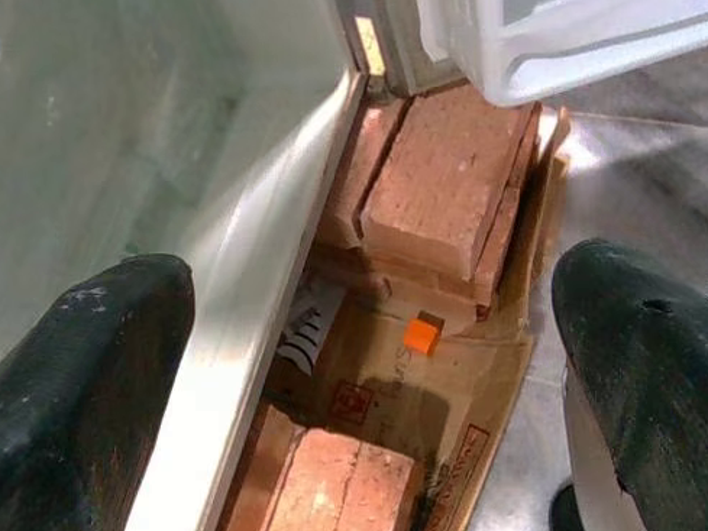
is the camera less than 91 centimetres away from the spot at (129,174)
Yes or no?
Yes.
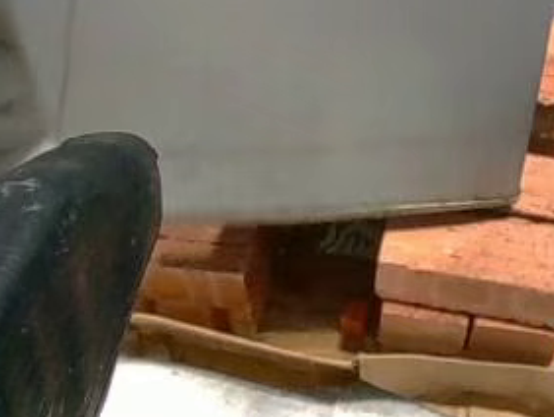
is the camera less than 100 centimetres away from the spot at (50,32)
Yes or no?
Yes.
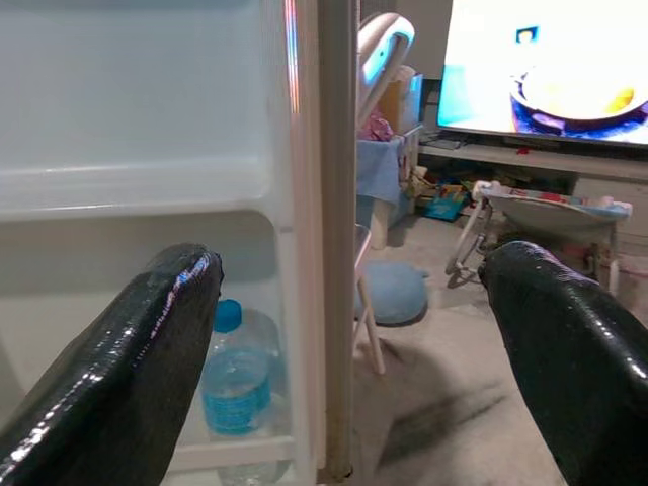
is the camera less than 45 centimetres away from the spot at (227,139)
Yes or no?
Yes.
